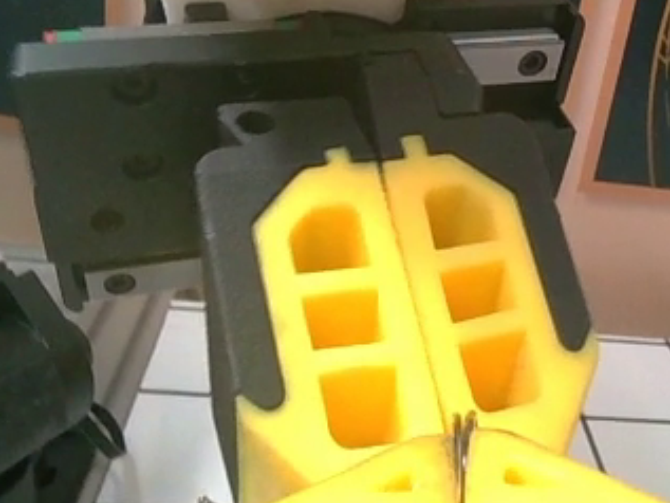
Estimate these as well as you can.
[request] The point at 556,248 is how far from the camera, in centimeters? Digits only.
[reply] 12.1
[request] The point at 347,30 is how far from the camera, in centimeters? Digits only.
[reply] 14.6
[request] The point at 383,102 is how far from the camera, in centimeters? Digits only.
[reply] 12.8
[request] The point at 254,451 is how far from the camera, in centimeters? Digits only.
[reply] 10.7
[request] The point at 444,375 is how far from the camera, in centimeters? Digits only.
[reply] 11.1
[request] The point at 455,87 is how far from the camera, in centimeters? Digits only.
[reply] 13.2
